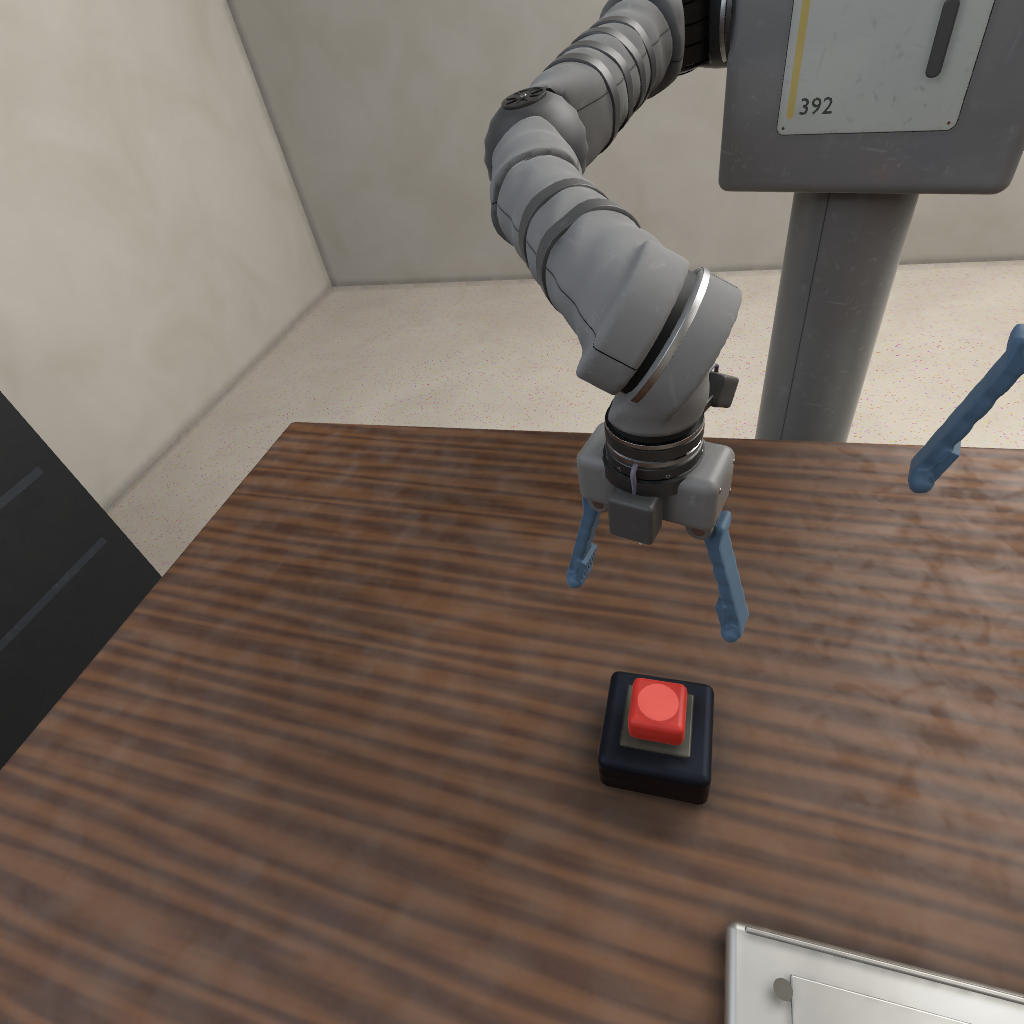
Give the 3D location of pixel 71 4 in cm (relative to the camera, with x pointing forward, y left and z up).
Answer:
(201.6, 148.3, 170.8)

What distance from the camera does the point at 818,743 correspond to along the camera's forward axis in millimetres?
517

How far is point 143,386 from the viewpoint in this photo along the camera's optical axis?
2383 millimetres

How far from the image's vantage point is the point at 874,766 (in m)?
0.498

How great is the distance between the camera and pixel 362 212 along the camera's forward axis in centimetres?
315.3

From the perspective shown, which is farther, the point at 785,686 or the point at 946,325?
the point at 946,325

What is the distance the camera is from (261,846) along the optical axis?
1.729 ft

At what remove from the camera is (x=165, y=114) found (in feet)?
7.828

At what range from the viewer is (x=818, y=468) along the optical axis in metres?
0.754

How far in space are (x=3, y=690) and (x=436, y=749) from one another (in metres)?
1.429

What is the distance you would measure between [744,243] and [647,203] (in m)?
0.488

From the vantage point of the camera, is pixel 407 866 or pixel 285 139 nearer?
pixel 407 866

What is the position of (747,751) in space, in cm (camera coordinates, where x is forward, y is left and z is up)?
(52.2, -20.5, -20.9)

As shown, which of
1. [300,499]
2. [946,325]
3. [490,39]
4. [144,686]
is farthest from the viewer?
[490,39]

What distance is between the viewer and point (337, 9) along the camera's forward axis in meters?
2.547

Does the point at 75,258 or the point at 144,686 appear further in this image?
the point at 75,258

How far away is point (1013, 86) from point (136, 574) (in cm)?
204.4

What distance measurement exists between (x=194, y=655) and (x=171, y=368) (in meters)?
2.231

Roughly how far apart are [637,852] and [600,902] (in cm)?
4.7

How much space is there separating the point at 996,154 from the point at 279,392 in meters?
2.604

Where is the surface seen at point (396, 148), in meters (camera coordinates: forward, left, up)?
(2.882, 0.556, 1.750)

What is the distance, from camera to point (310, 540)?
803mm

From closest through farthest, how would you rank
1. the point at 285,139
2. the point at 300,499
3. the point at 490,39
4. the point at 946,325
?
the point at 300,499, the point at 946,325, the point at 490,39, the point at 285,139
